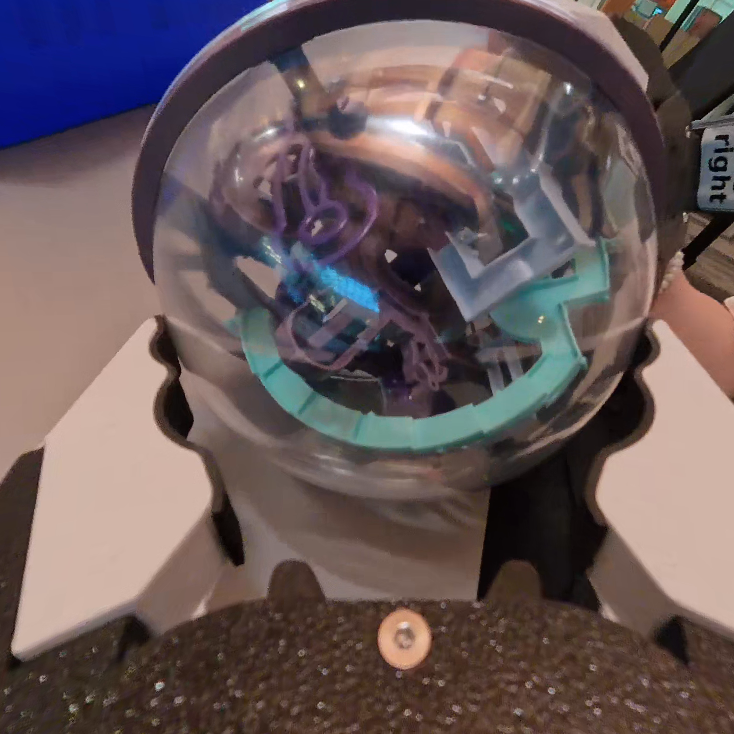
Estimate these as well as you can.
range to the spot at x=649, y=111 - 3.5 in
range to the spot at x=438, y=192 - 3.7 in
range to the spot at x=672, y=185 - 7.1 in
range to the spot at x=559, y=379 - 4.1 in
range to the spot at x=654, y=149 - 3.6 in
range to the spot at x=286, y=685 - 1.9 in
